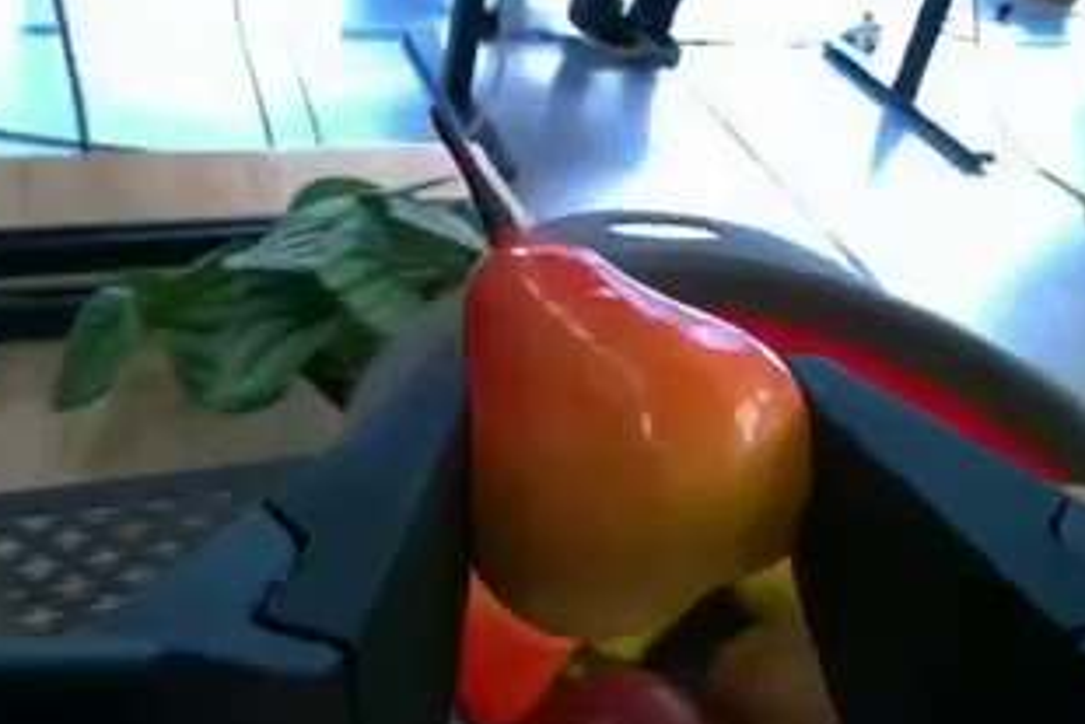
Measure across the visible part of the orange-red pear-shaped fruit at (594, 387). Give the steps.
Real span ≈ 2.7 cm
Edge pixels: (468, 395), (793, 375)
Span in the image = sqrt((793 - 468)^2 + (395 - 375)^2) = 326 px
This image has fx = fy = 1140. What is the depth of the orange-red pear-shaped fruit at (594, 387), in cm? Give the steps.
Distance from the camera = focal length * real span / span in the image = 1140 * 2.7 / 326 = 9.4 cm
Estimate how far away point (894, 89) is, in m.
3.227
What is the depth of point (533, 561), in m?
0.090
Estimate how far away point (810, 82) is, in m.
3.258
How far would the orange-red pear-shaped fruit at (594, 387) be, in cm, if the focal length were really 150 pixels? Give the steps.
Distance from the camera = focal length * real span / span in the image = 150 * 2.7 / 326 = 1.2 cm
